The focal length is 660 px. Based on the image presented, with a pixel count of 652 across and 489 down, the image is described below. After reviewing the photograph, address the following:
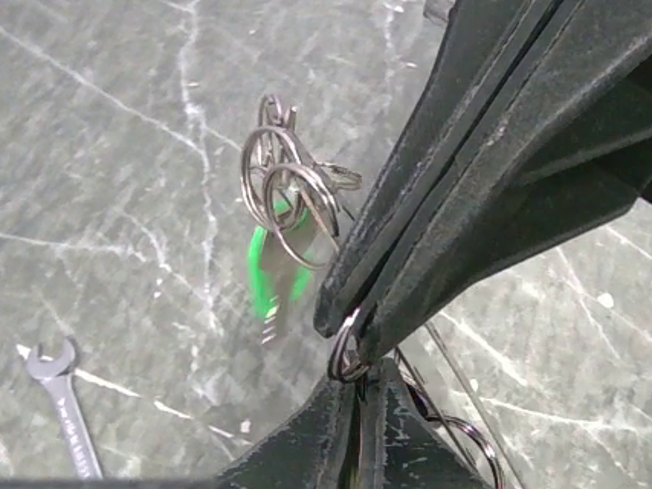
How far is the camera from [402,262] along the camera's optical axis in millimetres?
101

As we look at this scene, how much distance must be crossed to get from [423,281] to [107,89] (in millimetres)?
558

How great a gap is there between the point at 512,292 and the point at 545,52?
0.348 metres

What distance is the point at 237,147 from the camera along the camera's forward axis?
541 millimetres

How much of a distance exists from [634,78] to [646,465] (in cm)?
30.6

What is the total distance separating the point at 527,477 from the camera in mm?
360

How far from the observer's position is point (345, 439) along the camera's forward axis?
0.311ft

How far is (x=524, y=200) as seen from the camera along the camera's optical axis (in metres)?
0.127

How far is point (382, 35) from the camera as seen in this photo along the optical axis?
59.0 centimetres

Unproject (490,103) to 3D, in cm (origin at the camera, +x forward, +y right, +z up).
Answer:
(10.0, 2.5, 2.1)

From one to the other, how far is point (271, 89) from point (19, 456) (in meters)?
0.335

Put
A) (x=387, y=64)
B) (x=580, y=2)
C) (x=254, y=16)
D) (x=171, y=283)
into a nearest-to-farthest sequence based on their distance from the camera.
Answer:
(x=580, y=2), (x=171, y=283), (x=387, y=64), (x=254, y=16)

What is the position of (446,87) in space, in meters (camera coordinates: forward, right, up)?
(0.103, 0.019, 0.024)

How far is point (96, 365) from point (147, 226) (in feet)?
0.368

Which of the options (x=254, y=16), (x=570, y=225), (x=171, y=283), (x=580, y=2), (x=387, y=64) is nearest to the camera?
(x=580, y=2)

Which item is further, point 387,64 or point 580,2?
point 387,64

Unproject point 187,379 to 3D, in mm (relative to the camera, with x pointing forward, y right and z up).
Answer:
(432, -88, -88)

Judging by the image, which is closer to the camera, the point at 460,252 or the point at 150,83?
the point at 460,252

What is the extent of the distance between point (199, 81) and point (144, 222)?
0.148m

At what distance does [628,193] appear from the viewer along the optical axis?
138mm

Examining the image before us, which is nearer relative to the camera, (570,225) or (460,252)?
(460,252)

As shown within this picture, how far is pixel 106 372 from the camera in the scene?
44.5 centimetres

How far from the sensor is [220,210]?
1.662 feet
